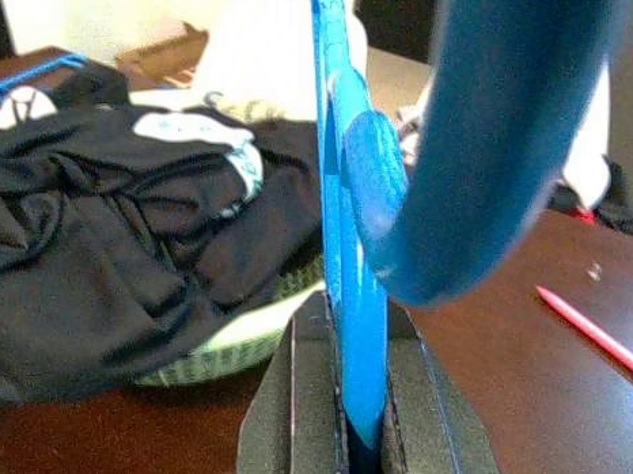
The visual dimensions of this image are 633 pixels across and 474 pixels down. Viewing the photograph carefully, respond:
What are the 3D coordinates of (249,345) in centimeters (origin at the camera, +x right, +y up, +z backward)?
(-3.2, -5.1, -25.8)

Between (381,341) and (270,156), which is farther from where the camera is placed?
(270,156)

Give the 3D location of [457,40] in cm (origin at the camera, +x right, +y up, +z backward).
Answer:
(1.5, 2.1, -5.7)

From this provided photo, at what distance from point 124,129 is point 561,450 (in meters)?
0.314

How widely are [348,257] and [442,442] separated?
2.6 cm

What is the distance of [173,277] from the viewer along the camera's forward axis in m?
0.257

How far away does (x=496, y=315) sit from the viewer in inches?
15.32

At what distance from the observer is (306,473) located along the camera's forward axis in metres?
0.065

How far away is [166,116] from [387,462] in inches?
12.95

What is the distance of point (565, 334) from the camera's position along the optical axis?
1.239 ft

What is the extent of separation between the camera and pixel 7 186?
0.288m

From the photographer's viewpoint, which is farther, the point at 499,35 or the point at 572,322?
the point at 572,322

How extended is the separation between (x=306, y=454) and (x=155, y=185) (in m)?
0.254

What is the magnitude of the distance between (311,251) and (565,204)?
0.617 metres

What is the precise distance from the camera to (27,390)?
22.3 cm

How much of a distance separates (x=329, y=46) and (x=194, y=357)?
18.0 cm

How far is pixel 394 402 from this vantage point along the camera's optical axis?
72 mm

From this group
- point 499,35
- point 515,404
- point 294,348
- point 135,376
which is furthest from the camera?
point 515,404

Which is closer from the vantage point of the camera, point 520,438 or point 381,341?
point 381,341

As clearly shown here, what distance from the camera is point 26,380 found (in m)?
0.222

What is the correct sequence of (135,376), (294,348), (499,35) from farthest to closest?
(135,376)
(294,348)
(499,35)

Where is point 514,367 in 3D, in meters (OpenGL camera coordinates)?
(0.125, -0.083, -0.351)

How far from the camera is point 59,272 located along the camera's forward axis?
0.812 ft
